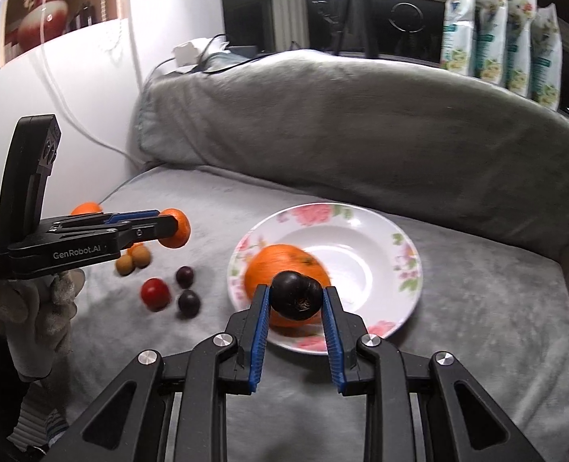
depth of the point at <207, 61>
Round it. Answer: Approximately 33 centimeters
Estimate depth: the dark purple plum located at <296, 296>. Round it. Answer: Approximately 12 centimeters
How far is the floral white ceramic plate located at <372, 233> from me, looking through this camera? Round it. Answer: Approximately 26 centimeters
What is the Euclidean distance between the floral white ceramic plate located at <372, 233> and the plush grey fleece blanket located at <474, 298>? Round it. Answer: Approximately 14 centimeters
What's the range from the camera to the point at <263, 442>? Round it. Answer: Approximately 13 centimeters
